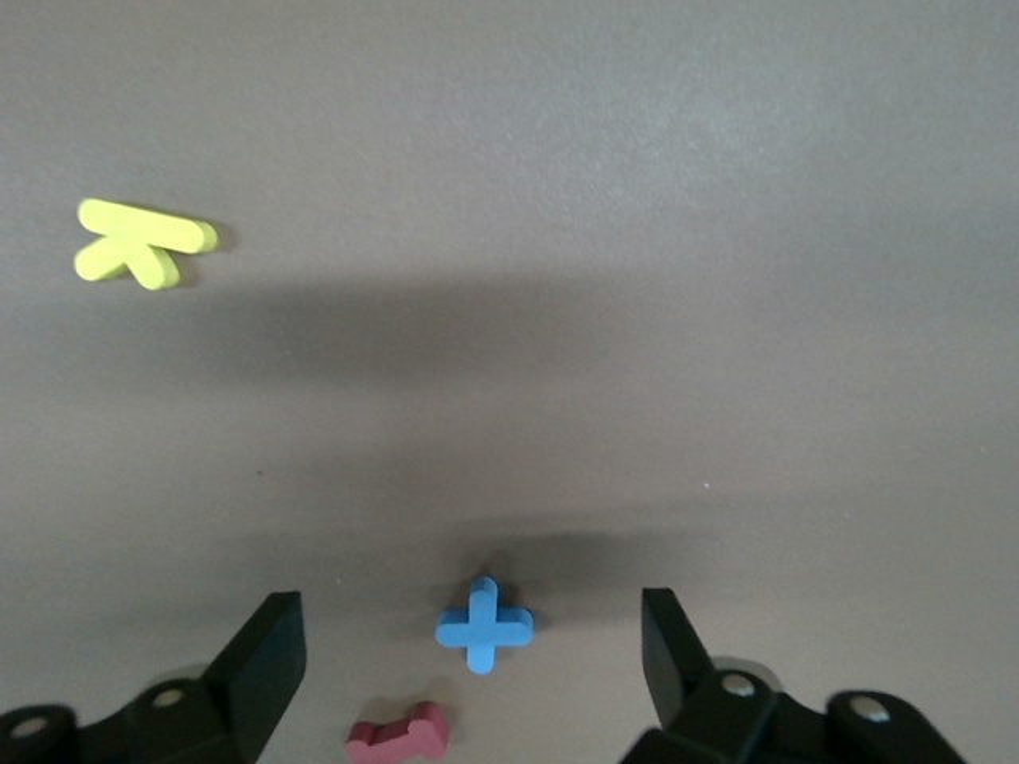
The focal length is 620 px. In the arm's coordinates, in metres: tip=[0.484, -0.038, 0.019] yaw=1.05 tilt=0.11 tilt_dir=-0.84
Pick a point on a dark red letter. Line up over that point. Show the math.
Dark red letter: at (400, 734)
Going straight down, the gripper lands at: (480, 558)
Gap right in the image ≈ -0.027 m
Gap up in the image ≈ -0.062 m
Image right, in the arm's axes = (cos(yaw), sin(yaw)) = (cos(1.05), sin(1.05)) = (0.498, 0.867)
Image up, in the arm's axes = (-sin(yaw), cos(yaw)) = (-0.867, 0.498)
Move = gap right × image right + gap up × image up = -0.027 × (0.498, 0.867) + (-0.062) × (-0.867, 0.498) = (0.040, -0.054) m
Target = tip + move = (0.484, -0.038) + (0.040, -0.054) = (0.524, -0.092) m
Distance to move = √(0.040² + (-0.054)²) = 0.067 m
Lined up to begin with (within 0.02 m)? 0.067 ≥ 0.02, so no
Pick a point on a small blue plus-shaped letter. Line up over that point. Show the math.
Small blue plus-shaped letter: at (486, 626)
Going straight down, the gripper lands at: (480, 558)
Gap right in the image ≈ 0.002 m
Gap up in the image ≈ -0.020 m
Image right, in the arm's axes = (cos(yaw), sin(yaw)) = (cos(1.05), sin(1.05)) = (0.498, 0.867)
Image up, in the arm's axes = (-sin(yaw), cos(yaw)) = (-0.867, 0.498)
Move = gap right × image right + gap up × image up = 0.002 × (0.498, 0.867) + (-0.020) × (-0.867, 0.498) = (0.018, -0.008) m
Target = tip + move = (0.484, -0.038) + (0.018, -0.008) = (0.502, -0.046) m
Distance to move = √(0.018² + (-0.008)²) = 0.01970 m
Lined up to begin with (within 0.02 m)? 0.01970 < 0.02, so yes
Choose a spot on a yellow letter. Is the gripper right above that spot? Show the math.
Yellow letter: at (137, 249)
Going straight down, the gripper lands at: (480, 558)
Gap right in the image ≈ -0.089 m
Gap up in the image ≈ 0.094 m
Image right, in the arm's axes = (cos(yaw), sin(yaw)) = (cos(1.05), sin(1.05)) = (0.498, 0.867)
Image up, in the arm's axes = (-sin(yaw), cos(yaw)) = (-0.867, 0.498)
Move = gap right × image right + gap up × image up = -0.089 × (0.498, 0.867) + 0.094 × (-0.867, 0.498) = (-0.126, -0.030) m
Target = tip + move = (0.484, -0.038) + (-0.126, -0.030) = (0.358, -0.068) m
Distance to move = √((-0.126)² + (-0.030)²) = 0.130 m
Lined up (within 0.02 m)? 0.130 ≥ 0.02, so no
